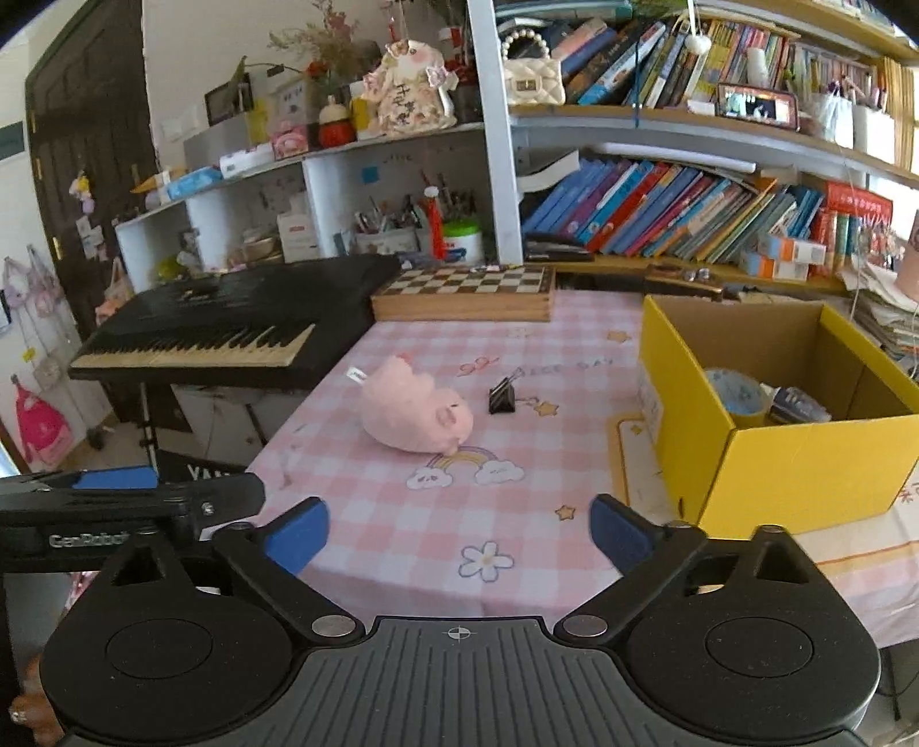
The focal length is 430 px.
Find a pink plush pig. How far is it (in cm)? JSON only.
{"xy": [416, 416], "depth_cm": 37.0}
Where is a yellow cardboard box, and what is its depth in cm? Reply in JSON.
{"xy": [792, 482], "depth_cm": 22.1}
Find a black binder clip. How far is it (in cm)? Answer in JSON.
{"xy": [504, 399], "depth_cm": 44.2}
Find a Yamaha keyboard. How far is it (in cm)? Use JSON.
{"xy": [229, 339], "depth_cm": 68.0}
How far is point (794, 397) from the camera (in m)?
0.345
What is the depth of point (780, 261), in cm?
60.0
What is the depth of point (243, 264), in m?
0.996
